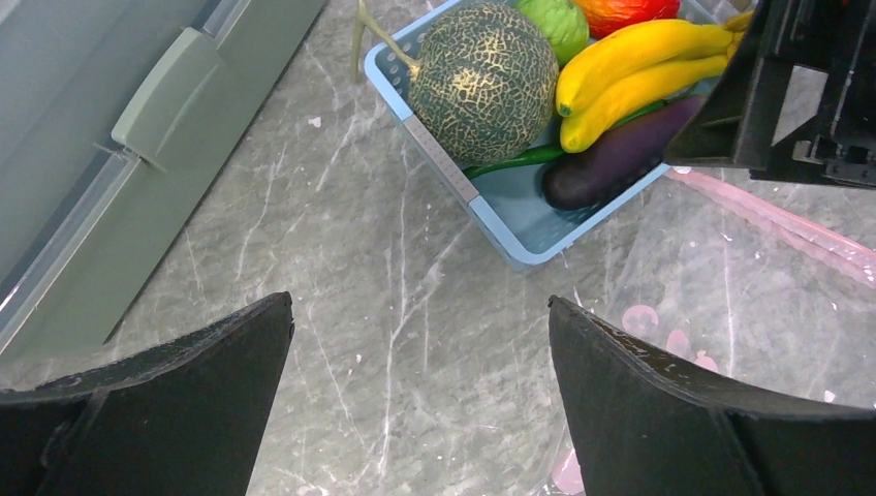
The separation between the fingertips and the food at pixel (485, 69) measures 8.1 in.
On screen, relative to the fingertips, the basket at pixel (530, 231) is higher.
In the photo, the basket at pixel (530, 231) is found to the right of the gripper.
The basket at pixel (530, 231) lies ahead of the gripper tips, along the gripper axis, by 7.2 in.
